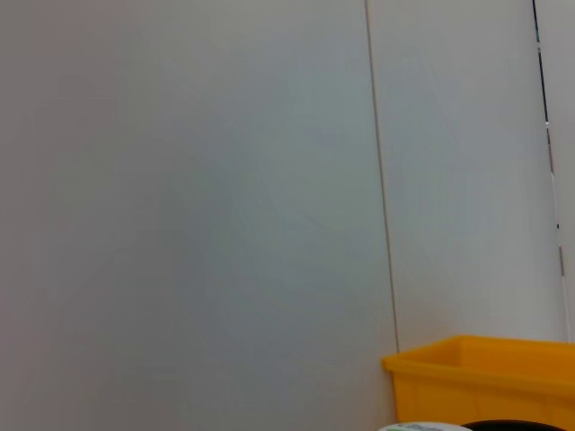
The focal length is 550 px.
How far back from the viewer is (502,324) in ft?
2.28

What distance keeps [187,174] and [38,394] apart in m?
0.17

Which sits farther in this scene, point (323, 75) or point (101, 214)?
point (323, 75)

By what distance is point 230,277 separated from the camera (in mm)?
426

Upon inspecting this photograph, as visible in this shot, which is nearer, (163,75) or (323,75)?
(163,75)

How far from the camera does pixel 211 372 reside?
1.341 feet

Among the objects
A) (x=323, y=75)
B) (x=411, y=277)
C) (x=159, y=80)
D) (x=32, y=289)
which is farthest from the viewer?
(x=411, y=277)

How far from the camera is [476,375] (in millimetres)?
458

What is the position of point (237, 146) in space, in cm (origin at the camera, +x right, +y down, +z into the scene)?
(-3.5, -5.7, 44.0)

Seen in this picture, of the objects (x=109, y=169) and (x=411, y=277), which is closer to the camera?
(x=109, y=169)

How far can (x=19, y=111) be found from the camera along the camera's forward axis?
0.34 metres

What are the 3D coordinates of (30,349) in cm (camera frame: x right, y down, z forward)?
(-15.0, 7.9, 32.9)

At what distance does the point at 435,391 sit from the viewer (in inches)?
19.44

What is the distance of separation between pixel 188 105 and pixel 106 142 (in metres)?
0.07

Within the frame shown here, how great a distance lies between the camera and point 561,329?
800 mm

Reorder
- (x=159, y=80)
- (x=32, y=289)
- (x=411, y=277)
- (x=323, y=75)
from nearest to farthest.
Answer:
(x=32, y=289), (x=159, y=80), (x=323, y=75), (x=411, y=277)

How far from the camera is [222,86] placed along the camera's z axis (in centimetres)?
43.4

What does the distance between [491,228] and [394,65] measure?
253mm

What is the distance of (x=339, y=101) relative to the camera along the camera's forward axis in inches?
20.65

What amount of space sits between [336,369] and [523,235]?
39.4 cm

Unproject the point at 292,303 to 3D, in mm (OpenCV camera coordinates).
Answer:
(9, 74, 466)

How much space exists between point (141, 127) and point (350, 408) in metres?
0.31

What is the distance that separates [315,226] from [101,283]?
20.1 centimetres
